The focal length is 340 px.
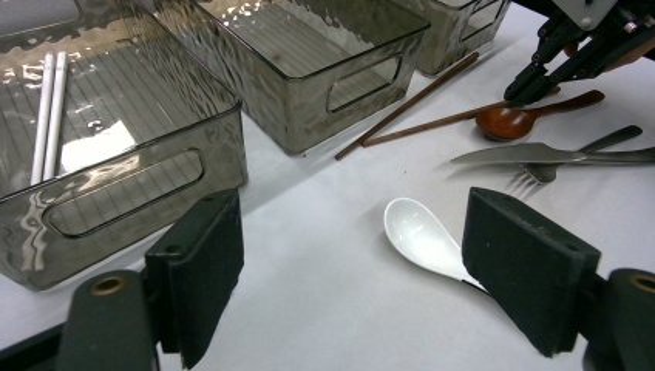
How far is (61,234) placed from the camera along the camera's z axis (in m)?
0.178

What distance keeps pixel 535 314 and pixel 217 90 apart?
0.215m

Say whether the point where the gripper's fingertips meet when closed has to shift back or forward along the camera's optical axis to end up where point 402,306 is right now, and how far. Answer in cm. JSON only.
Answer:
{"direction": "forward", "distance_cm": 9.9}

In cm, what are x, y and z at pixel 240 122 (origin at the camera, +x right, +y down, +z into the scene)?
(-5.5, -4.0, 21.2)

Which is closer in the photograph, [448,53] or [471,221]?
[471,221]

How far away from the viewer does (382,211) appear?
0.257 m

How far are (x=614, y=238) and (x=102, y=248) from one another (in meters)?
0.364

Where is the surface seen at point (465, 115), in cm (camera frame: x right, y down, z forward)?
(13.8, -7.0, 33.2)

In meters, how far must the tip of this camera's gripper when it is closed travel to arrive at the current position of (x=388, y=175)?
0.172

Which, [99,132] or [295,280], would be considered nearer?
[295,280]

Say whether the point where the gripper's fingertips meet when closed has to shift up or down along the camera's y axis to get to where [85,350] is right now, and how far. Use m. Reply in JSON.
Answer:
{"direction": "down", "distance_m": 0.017}

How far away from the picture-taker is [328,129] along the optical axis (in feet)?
0.933

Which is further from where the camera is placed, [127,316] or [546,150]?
[546,150]

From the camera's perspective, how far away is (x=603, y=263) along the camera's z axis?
0.244m

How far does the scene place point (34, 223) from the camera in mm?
165

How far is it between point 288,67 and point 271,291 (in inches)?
9.56

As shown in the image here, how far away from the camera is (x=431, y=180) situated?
0.919 ft

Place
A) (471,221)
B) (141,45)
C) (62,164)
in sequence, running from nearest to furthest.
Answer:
(471,221)
(62,164)
(141,45)

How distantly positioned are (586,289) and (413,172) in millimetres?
222

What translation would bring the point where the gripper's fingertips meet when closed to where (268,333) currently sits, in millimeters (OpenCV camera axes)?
(-44, 79, 83)

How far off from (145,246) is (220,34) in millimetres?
172

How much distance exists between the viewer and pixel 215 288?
3.10 inches

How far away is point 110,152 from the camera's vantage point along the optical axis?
266 millimetres

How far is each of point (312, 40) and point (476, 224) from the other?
1.174ft

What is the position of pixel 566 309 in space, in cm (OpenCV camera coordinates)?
(4.8, 2.5, 6.7)

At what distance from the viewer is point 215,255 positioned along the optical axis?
0.257 feet

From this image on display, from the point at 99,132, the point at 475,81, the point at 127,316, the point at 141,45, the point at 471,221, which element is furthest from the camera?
the point at 475,81
